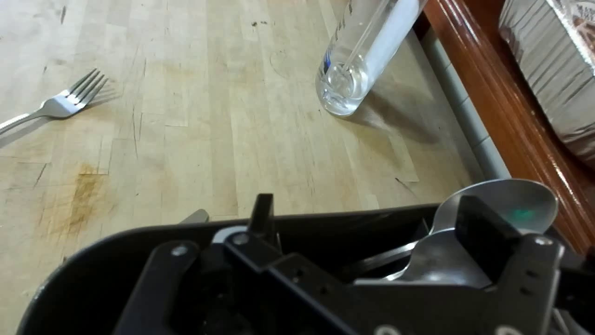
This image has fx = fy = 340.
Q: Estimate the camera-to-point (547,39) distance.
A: Maybe 27.6cm.
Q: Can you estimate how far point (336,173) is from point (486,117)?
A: Close to 16.2cm.
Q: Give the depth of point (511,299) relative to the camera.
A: Maybe 7.9cm.
